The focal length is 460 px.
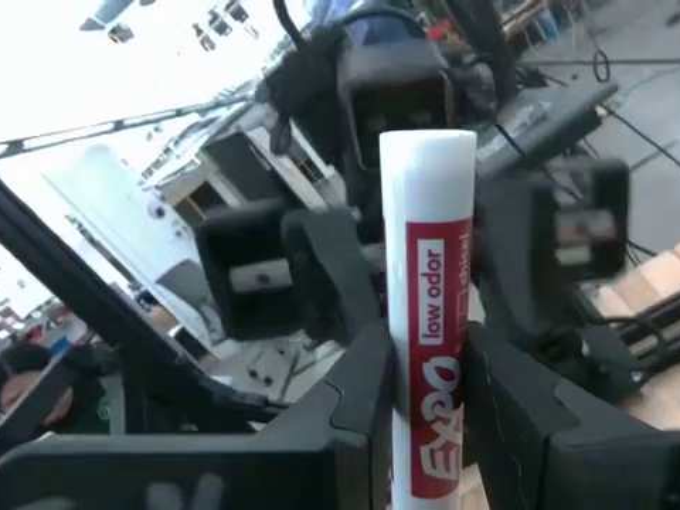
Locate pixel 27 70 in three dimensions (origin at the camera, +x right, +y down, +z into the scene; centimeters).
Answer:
(-232.0, -138.0, 362.9)

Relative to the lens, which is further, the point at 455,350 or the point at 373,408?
the point at 455,350

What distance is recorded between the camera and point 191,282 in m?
3.564

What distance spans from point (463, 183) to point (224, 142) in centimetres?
418.6

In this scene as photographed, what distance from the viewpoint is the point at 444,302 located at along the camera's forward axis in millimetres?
85

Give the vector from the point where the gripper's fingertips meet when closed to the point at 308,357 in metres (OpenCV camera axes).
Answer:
(-0.235, 0.699, 3.136)

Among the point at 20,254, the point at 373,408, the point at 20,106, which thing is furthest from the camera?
the point at 20,106

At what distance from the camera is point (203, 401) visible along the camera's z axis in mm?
515

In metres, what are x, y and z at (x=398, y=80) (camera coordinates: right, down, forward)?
(0.025, -0.073, 0.190)

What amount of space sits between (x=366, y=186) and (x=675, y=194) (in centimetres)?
247.8

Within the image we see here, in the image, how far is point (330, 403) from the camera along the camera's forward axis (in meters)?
0.067

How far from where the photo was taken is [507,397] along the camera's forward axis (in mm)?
69

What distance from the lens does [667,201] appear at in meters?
2.076

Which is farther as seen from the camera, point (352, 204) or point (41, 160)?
point (41, 160)

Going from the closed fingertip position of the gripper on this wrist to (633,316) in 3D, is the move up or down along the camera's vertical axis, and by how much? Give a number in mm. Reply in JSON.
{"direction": "down", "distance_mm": 51}

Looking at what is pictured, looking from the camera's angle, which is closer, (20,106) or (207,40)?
(20,106)

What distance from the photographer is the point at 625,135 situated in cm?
286.9

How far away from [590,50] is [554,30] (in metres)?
0.428

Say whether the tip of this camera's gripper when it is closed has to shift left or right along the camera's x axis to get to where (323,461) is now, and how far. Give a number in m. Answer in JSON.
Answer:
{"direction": "left", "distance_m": 0.022}

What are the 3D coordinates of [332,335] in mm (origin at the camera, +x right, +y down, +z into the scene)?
(-3, 33, 189)

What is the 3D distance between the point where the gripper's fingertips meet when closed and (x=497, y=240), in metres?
0.065

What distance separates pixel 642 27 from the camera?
4.053 m

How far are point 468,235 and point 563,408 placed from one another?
3.4 centimetres

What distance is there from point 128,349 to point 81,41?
424.0 cm

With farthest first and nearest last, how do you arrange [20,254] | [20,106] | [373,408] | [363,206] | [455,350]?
1. [20,106]
2. [20,254]
3. [363,206]
4. [455,350]
5. [373,408]

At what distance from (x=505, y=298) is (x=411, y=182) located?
0.077 m

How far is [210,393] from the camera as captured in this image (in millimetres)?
514
